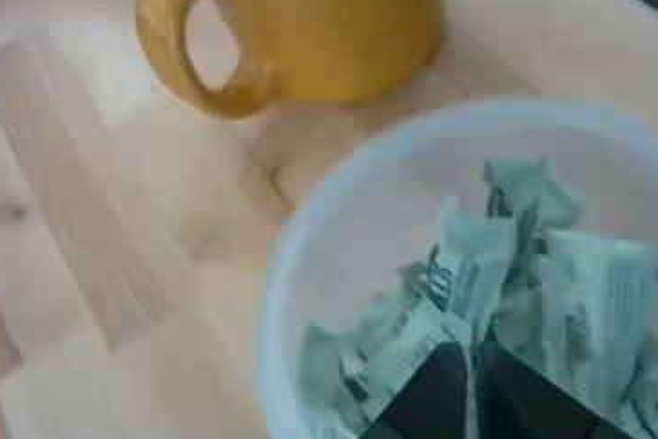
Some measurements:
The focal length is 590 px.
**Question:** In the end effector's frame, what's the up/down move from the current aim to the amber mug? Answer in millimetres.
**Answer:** up: 70 mm

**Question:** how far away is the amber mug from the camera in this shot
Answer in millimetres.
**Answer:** 217 mm

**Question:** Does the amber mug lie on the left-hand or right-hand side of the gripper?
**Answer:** left

